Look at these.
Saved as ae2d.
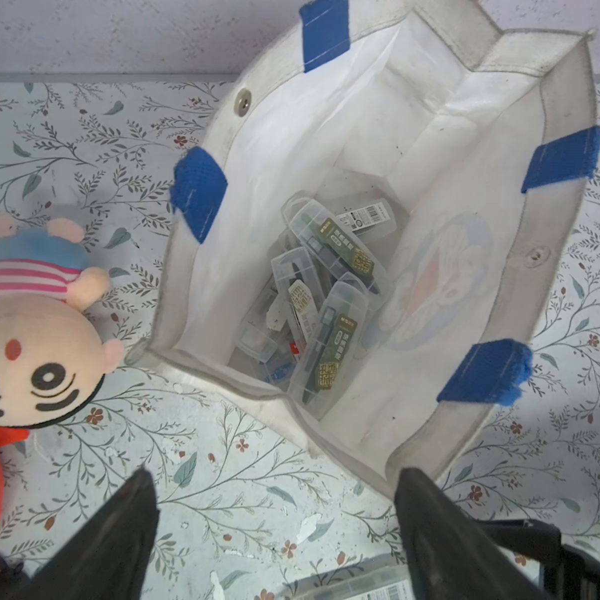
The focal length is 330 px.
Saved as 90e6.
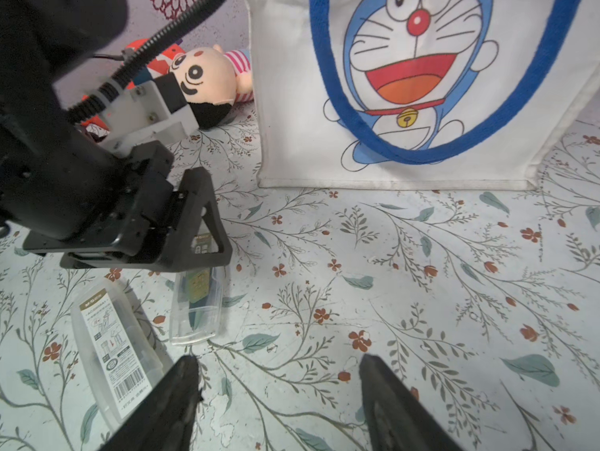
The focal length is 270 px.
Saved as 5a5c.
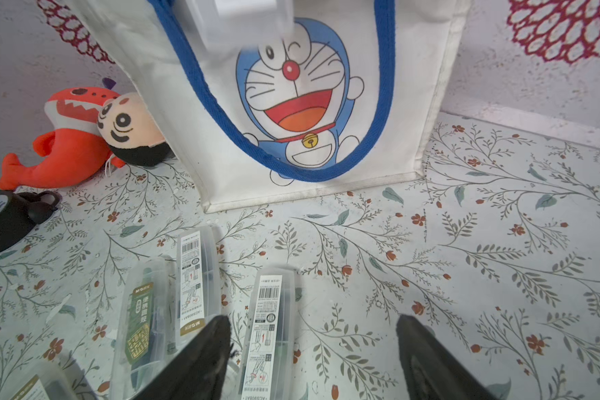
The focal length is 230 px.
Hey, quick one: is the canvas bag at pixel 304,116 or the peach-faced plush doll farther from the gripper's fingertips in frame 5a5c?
peach-faced plush doll

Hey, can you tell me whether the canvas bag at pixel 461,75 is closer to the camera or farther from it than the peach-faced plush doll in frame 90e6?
closer

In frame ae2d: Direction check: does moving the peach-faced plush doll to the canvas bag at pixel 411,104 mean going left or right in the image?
right

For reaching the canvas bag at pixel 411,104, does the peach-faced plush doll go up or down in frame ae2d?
up

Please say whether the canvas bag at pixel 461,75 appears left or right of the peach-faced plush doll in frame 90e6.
right

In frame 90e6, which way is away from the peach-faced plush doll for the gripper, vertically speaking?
down

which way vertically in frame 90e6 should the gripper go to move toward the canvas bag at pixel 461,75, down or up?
up

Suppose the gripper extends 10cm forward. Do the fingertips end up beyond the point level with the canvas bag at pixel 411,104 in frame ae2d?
No

